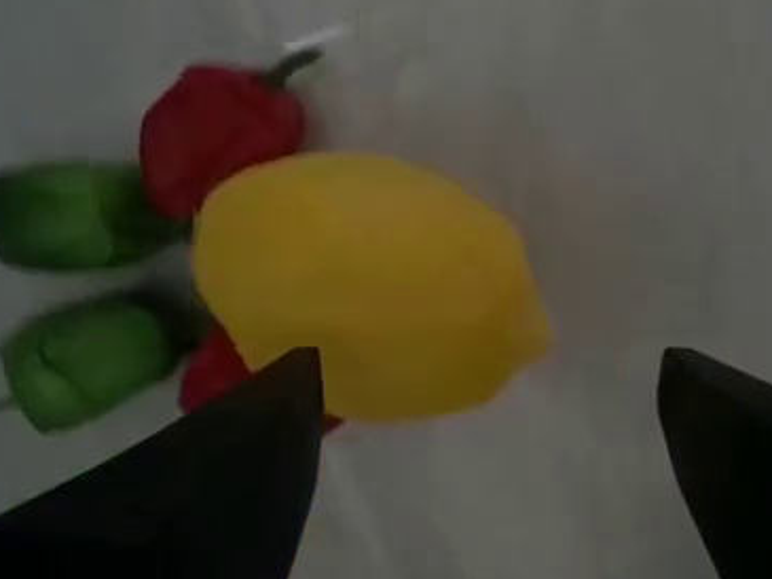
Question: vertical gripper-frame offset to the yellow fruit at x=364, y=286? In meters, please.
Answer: Up by 0.008 metres.

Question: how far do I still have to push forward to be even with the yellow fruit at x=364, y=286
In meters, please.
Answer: 0.016 metres.

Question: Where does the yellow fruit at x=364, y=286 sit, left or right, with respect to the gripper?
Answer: Left.

